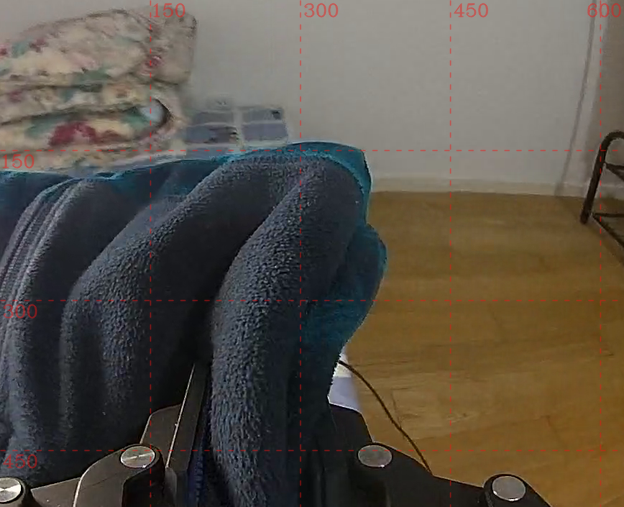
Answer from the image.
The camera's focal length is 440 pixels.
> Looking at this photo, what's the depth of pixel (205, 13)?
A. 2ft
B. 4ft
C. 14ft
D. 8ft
B.
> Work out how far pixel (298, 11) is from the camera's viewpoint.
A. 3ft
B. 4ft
B.
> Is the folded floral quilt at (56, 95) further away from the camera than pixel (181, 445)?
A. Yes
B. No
A.
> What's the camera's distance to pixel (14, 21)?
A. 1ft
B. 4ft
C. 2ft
B.
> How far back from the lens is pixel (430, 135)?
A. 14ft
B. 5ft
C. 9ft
B.
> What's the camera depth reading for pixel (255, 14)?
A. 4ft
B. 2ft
A.
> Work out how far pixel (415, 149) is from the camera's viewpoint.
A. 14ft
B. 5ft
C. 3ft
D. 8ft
B.
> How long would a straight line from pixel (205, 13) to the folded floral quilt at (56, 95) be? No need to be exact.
2ft.
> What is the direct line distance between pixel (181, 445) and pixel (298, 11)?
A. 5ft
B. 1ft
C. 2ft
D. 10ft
A.
